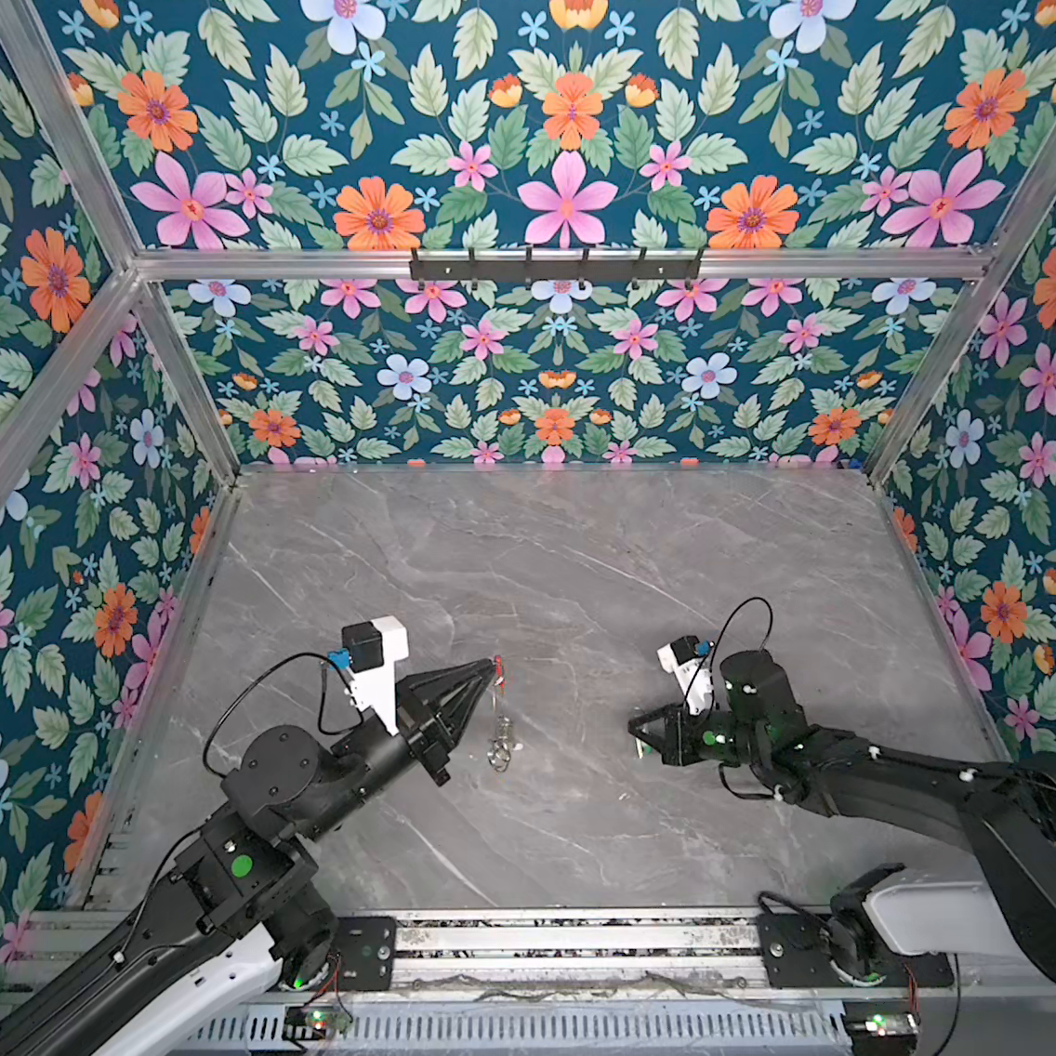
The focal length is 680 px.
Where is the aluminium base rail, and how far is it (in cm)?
(467, 983), 73.7 cm
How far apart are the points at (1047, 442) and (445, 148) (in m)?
0.858
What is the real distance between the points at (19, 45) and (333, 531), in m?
0.706
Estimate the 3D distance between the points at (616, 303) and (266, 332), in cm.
53.9
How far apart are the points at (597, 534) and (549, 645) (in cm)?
23.4
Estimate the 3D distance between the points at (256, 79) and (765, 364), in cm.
81.3
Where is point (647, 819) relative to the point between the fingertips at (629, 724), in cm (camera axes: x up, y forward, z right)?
-11.2, -2.4, 1.8
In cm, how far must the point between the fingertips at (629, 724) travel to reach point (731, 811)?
16.3
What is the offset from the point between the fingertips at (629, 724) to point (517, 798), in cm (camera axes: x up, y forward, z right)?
-9.1, -0.8, -14.5
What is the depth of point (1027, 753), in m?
0.920
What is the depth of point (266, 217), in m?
0.916
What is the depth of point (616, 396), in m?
1.151
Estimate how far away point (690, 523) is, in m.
1.151
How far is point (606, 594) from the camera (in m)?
1.073
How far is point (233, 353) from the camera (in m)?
1.082
